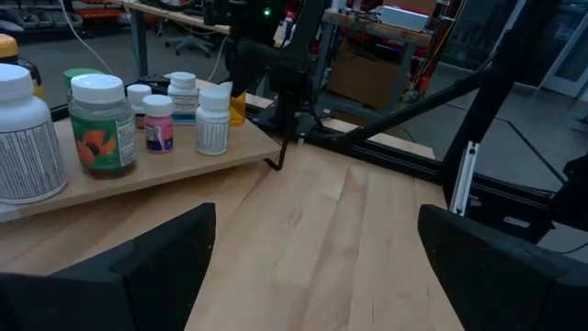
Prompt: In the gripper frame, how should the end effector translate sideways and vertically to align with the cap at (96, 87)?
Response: 222 mm left and 29 mm up.

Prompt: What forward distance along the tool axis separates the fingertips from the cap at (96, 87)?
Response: Around 224 mm.

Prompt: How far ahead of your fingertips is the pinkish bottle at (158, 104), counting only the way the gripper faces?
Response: Around 307 mm.

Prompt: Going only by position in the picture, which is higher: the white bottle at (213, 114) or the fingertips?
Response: The white bottle at (213, 114).

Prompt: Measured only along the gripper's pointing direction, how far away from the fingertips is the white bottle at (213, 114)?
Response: Around 332 mm.

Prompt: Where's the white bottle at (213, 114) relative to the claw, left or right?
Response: Left.

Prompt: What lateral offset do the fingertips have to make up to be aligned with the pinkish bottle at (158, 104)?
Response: 197 mm left.

